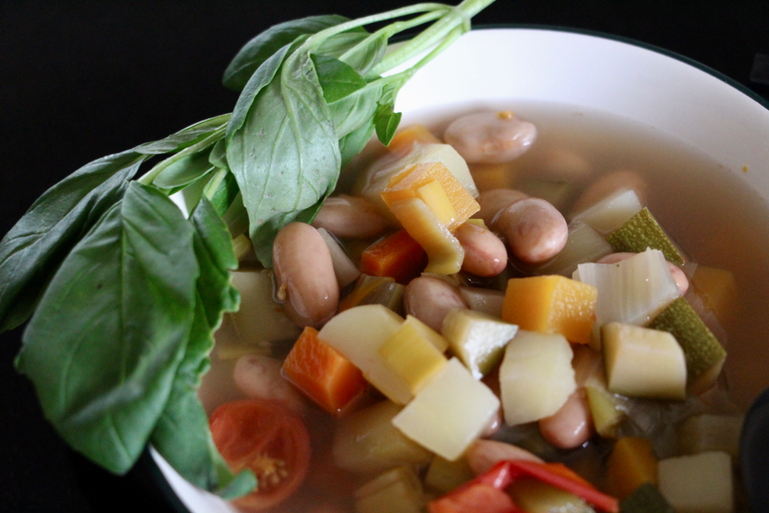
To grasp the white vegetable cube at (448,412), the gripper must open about 13 millimetres.
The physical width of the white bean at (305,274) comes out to 10 millimetres.
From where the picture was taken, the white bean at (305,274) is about 139 millimetres away.
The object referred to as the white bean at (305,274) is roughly 18 millimetres long.
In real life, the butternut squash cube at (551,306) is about 14 millimetres long.
